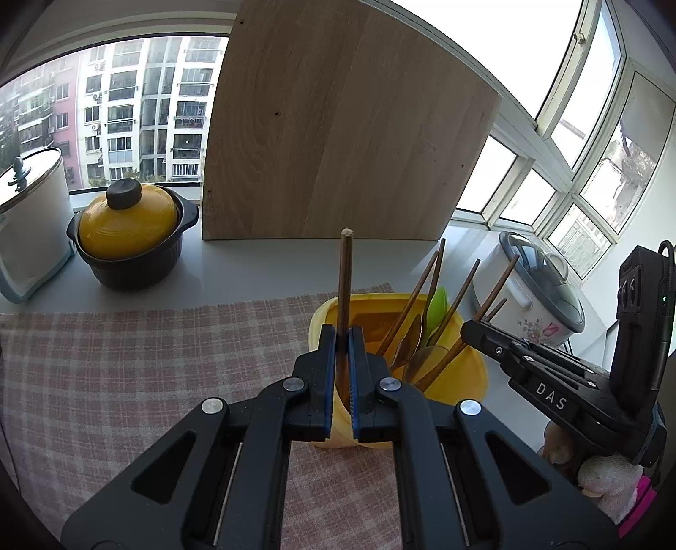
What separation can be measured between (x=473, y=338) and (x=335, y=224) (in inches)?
13.62

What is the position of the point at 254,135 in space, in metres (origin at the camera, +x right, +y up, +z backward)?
(-0.115, 0.178, -0.307)

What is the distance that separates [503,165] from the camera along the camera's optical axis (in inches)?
29.59

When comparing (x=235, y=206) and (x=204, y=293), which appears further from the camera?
(x=235, y=206)

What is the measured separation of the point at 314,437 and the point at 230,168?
13.77 inches

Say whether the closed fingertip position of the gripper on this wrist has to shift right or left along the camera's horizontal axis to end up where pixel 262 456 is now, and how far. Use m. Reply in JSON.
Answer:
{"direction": "left", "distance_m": 0.018}

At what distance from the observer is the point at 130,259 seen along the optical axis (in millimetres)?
214

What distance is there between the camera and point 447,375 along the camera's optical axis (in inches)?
8.61

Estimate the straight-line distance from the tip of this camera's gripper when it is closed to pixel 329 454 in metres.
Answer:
0.185

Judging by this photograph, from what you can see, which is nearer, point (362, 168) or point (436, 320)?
point (436, 320)

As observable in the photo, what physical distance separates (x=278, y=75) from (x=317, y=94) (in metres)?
0.063

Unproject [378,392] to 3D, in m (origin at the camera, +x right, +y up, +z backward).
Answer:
(0.012, -0.040, -0.075)

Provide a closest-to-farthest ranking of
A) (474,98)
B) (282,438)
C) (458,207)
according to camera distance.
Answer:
(282,438) < (474,98) < (458,207)

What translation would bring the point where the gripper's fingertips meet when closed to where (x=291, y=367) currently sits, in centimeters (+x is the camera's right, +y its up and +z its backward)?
(-5.5, -8.1, -15.2)

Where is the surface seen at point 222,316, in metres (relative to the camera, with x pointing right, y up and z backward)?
(-0.144, -0.061, -0.295)

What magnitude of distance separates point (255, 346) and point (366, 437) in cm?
24.8

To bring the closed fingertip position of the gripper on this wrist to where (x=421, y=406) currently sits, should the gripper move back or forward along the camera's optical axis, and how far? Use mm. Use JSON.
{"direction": "back", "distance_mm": 64}

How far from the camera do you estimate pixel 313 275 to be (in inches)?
15.95

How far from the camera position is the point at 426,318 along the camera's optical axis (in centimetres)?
22.2

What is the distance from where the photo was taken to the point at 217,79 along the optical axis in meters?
0.237

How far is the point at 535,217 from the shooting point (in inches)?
47.90

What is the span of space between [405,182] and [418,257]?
16.8cm

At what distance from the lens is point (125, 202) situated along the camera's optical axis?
0.721 feet

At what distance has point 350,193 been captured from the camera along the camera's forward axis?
1.438 feet

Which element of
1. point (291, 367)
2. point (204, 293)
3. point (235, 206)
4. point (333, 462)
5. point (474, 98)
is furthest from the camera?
point (474, 98)

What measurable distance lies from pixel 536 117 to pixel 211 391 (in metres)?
1.146

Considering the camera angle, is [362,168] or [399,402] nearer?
[399,402]
